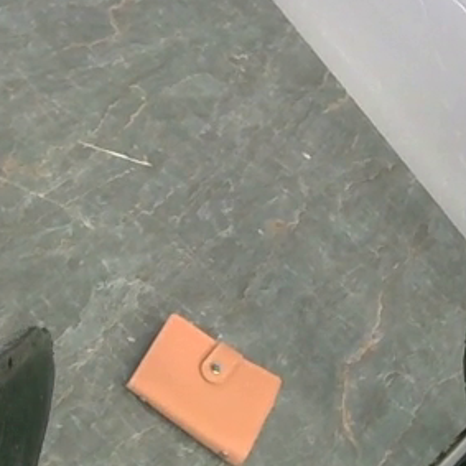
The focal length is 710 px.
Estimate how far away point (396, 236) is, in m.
0.79
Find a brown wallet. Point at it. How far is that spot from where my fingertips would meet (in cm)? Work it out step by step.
Where the fingertips would meet: pixel (255, 340), depth ≈ 14.9 cm
Brown wallet: pixel (198, 381), depth ≈ 54.4 cm
Ahead = object depth − fingertip depth = 54.4 − 14.9 = 39.5 cm
Right of the fingertips ≈ -4.9 cm
Down from the fingertips ≈ 8.1 cm
Straight-line distance = √(ahead² + right² + down²) = √(39.5² + (-4.9)² + 8.1²) = 40.6 cm
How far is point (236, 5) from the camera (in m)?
0.89
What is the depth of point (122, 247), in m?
0.60
